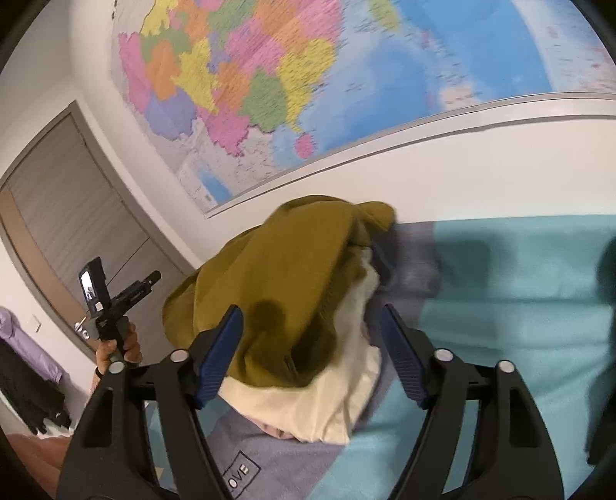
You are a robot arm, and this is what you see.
Operator: Give me the range from the camera to the point at (404, 359). In meters, please.
Robot: 0.079 m
Operator: Does the point at (463, 188) sit beyond the 0.14 m mark from the camera?
Robot: yes
Operator: Distance of the point at (271, 206) from the lens? In meters, please.
Robot: 0.410 m
Operator: From where this photo was taken, how far away is the point at (456, 398)? In meters, please.
Robot: 0.048 m
Operator: What distance is there between the point at (139, 193) and the point at (271, 206)? In meters, please.
Robot: 1.067 m
Operator: what is the distance from camera to the point at (141, 317) minus the distance to the point at (215, 212)
In meters, please.
Robot: 0.436 m
